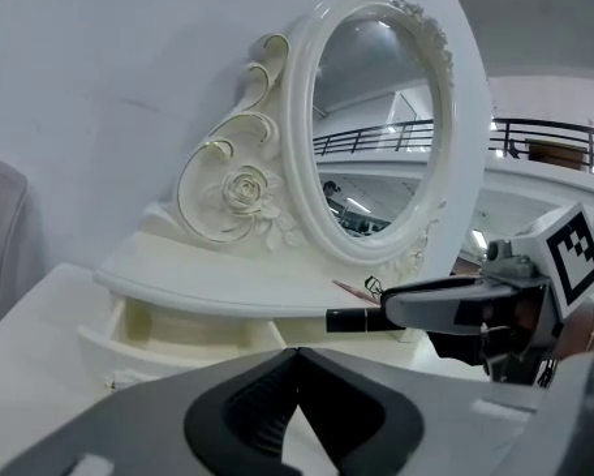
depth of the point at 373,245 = 42.4 centimetres.
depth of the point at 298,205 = 30.6 centimetres.
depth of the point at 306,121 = 26.6 centimetres.
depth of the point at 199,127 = 25.0 centimetres.
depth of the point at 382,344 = 37.6 centimetres.
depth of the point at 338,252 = 36.6 centimetres.
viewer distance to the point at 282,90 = 24.1 centimetres.
